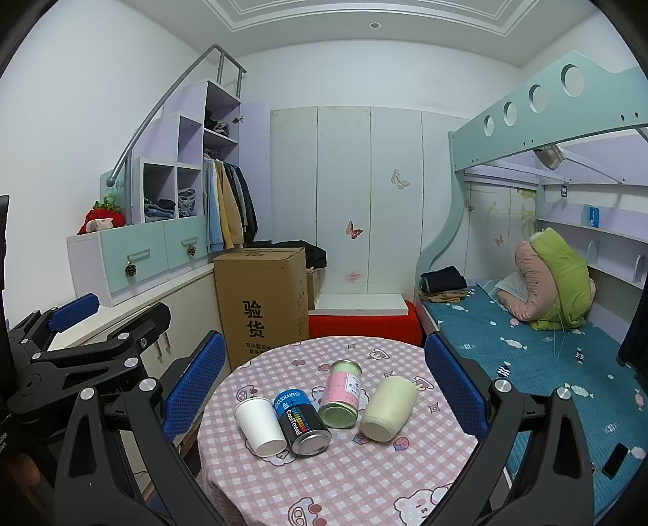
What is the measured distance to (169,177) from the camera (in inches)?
41.37

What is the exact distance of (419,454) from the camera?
28.9 cm

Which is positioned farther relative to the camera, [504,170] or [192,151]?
[504,170]

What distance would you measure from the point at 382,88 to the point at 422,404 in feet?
6.661

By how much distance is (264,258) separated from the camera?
1.209 metres

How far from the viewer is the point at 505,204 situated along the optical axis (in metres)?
1.596

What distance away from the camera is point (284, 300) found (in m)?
1.227

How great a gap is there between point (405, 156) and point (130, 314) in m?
1.890

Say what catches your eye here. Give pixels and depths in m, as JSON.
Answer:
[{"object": "black can", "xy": [302, 421], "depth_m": 0.320}]

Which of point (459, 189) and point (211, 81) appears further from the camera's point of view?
point (459, 189)

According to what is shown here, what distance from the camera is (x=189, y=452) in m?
0.830

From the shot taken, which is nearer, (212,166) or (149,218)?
(149,218)

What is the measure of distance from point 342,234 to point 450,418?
1.576m

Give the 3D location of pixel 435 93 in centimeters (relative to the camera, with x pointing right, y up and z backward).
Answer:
(89.8, 135.9, -151.6)

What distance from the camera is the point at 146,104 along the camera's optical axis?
1.076m

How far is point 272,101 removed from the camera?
1.682 m

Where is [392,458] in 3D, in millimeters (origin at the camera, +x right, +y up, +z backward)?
(108, -306, -293)

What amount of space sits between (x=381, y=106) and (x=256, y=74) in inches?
43.05
